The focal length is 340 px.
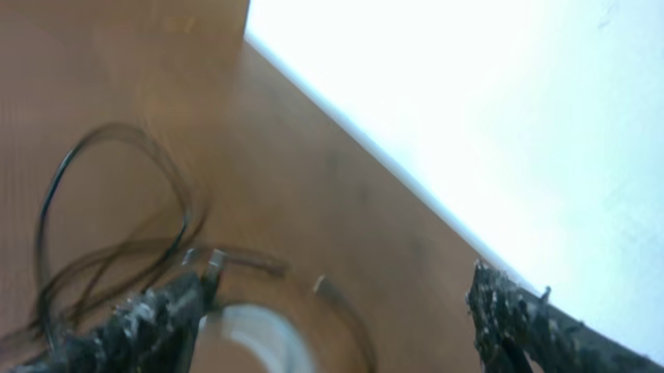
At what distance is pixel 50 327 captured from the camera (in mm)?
256

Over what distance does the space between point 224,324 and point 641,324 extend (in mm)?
446

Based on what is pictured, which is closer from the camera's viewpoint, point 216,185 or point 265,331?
point 265,331

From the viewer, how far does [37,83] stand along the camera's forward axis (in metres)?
0.478

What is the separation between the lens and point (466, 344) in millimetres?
356

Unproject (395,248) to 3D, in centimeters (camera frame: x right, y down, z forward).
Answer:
(8.7, 8.2, 43.7)

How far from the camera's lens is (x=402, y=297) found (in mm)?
378

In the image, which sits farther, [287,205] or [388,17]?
[388,17]

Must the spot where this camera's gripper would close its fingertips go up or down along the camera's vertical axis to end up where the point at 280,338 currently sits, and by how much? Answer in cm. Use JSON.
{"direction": "down", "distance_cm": 10.4}

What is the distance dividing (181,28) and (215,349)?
29.39 inches

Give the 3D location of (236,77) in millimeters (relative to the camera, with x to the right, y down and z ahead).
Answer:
(-187, -218, 678)

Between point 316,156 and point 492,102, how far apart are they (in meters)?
0.265

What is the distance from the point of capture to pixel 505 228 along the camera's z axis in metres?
0.462

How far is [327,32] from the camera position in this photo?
25.57 inches

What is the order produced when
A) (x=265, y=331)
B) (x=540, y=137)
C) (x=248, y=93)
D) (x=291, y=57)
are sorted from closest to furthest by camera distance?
(x=265, y=331)
(x=540, y=137)
(x=248, y=93)
(x=291, y=57)

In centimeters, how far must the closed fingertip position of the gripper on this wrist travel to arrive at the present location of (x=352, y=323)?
26.4

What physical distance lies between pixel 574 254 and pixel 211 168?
1.542 feet

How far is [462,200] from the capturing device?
504 millimetres

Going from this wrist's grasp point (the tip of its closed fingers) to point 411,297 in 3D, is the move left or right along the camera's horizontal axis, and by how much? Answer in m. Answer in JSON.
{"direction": "right", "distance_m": 0.094}

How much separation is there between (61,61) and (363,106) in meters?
0.503

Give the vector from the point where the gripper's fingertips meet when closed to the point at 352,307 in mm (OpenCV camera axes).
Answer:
(25, 93, 256)

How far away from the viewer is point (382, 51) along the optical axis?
0.561 metres

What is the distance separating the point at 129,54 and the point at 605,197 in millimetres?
769

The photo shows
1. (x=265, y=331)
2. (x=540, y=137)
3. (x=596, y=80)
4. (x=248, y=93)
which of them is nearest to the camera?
(x=265, y=331)

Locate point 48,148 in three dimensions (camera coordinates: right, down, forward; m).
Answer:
(-0.330, -0.043, 0.392)

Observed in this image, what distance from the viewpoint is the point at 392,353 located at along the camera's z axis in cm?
32.3

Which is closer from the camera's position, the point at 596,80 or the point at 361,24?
the point at 596,80
